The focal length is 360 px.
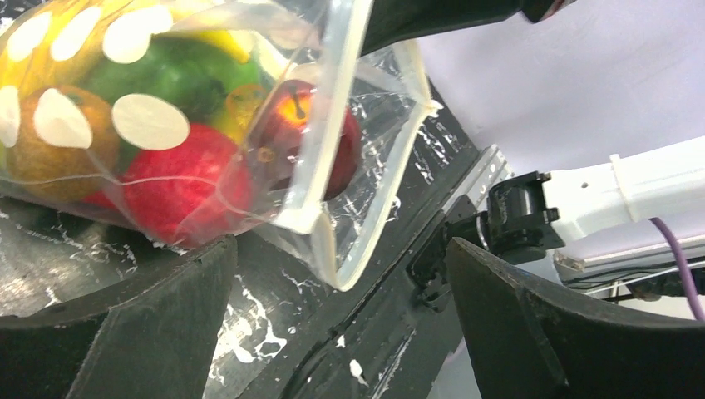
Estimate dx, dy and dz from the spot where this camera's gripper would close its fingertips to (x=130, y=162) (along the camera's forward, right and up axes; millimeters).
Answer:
(15, -97, 36)

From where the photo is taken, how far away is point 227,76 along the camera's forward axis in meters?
0.144

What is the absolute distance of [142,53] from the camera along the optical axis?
138 mm

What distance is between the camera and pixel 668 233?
13.09 inches

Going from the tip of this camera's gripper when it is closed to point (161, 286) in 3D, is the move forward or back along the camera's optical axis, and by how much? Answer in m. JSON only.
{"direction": "back", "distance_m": 0.057}

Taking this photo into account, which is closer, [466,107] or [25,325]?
[25,325]

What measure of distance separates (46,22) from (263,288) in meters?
0.223

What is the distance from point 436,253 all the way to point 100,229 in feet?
1.197

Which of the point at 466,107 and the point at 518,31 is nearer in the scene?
the point at 518,31

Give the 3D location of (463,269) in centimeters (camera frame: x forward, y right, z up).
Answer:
(13.1, 4.3, -2.4)

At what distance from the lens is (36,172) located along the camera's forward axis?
175mm

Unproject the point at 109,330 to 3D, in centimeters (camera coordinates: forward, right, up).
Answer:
(7.1, -4.7, -2.5)

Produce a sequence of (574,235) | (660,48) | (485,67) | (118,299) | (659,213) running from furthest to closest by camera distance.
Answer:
1. (485,67)
2. (660,48)
3. (574,235)
4. (659,213)
5. (118,299)

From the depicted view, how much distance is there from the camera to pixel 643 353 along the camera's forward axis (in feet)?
0.171

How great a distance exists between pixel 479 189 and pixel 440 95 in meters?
0.185

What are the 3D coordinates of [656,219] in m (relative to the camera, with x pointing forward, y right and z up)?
(0.344, 0.301, -0.016)

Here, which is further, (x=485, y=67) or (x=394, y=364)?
(x=485, y=67)

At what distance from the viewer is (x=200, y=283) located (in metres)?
0.115

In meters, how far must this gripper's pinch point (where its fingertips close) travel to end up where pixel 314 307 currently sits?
0.202

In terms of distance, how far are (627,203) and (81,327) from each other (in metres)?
0.404

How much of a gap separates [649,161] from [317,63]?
1.168 ft

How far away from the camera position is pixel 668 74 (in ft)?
1.665

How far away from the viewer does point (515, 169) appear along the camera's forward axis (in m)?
0.697

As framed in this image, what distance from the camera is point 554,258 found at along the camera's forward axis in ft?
2.282

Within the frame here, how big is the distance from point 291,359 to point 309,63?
26.3 cm

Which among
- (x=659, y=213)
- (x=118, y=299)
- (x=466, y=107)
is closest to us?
(x=118, y=299)

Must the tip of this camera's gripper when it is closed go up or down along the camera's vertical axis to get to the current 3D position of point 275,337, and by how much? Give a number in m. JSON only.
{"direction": "down", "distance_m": 0.095}
